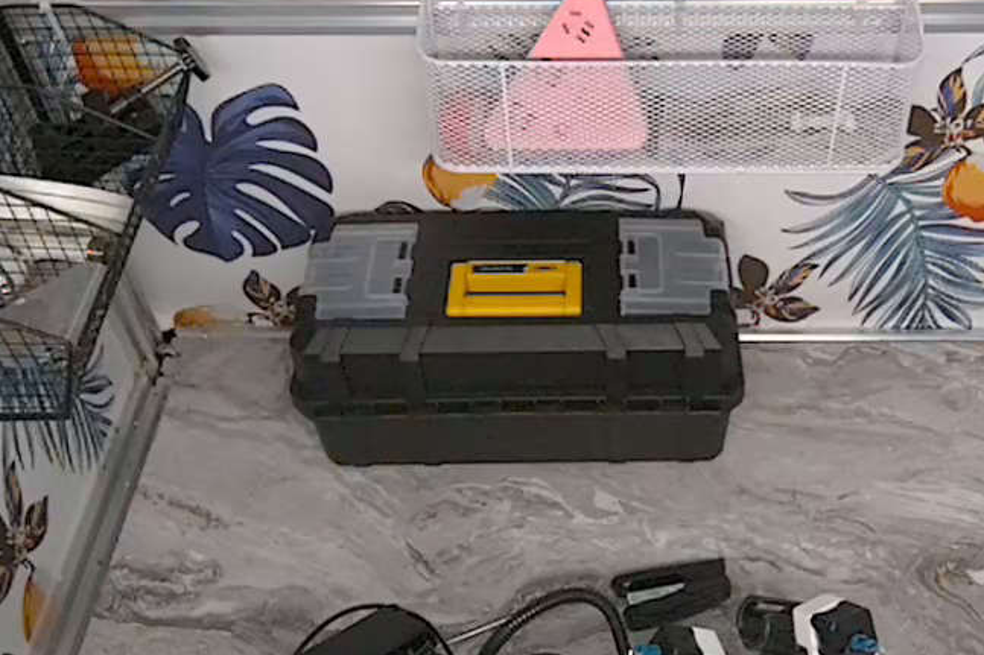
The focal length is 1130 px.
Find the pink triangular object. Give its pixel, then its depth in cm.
(577, 87), 93.8 cm
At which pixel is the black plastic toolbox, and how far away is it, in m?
(429, 336), 0.995 m
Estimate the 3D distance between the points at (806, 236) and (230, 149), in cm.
57.3
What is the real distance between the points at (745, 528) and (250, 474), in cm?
49.2
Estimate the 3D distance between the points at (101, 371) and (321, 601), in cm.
38.4
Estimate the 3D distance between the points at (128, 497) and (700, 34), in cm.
69.7
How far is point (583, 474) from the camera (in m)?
1.121
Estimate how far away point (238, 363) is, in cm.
122.2
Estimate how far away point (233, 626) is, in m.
1.015
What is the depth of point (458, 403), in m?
1.030
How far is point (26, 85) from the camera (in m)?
0.978
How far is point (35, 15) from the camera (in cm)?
92.9
